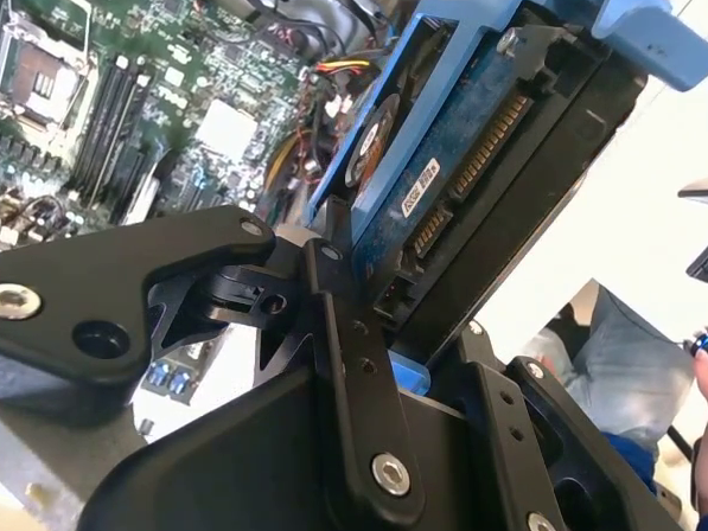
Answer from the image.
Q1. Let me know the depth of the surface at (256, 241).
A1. 10.7 centimetres

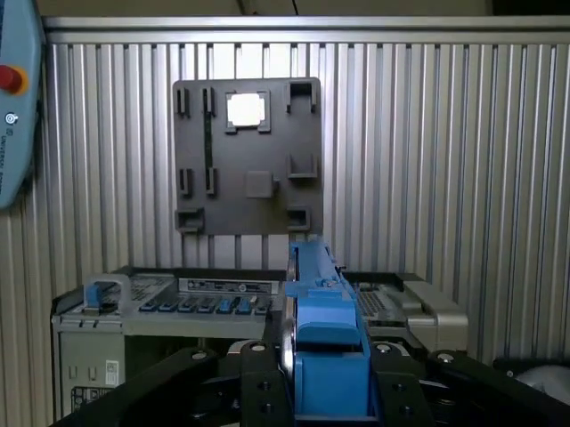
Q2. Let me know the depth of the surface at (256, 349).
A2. 11.9 centimetres

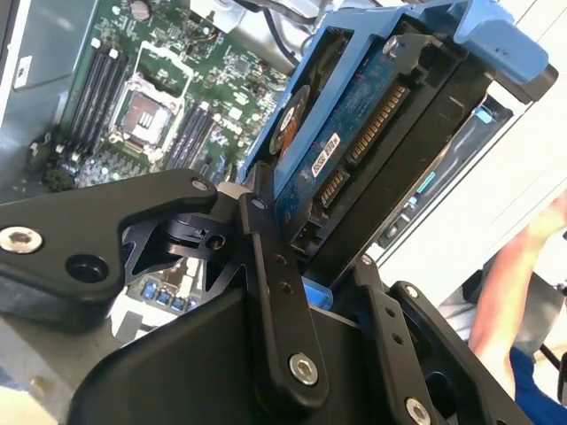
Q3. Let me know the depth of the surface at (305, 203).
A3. 11.4 centimetres

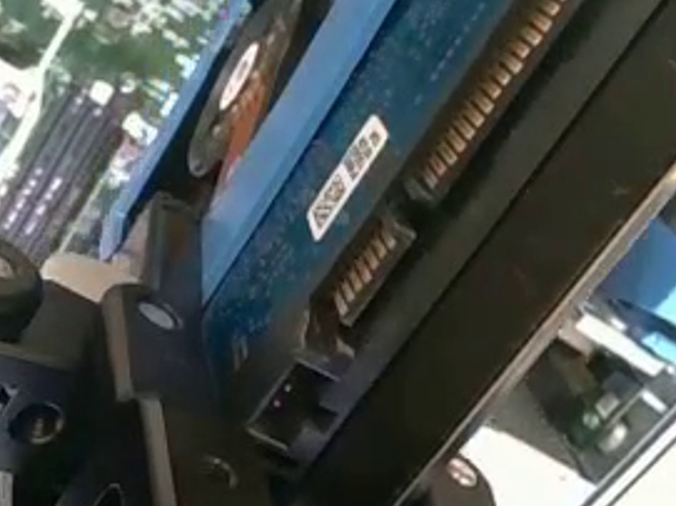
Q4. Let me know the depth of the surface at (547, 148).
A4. 9.9 centimetres

